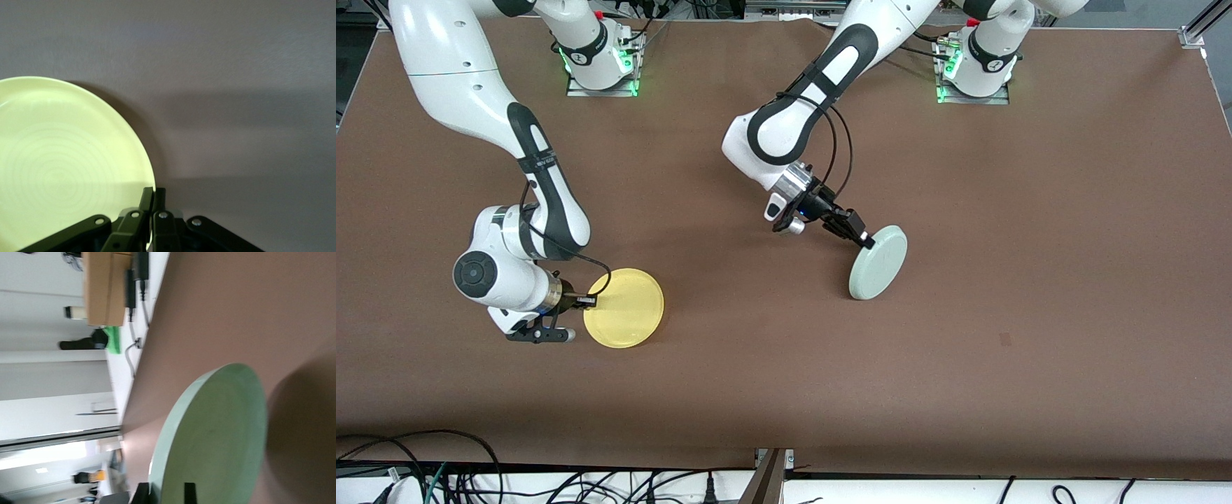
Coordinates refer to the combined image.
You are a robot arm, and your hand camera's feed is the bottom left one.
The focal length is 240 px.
Prompt: How close are the fingertips to the green plate at (217, 441), distance-wise, in inches? Just the number.
Response: 2.9

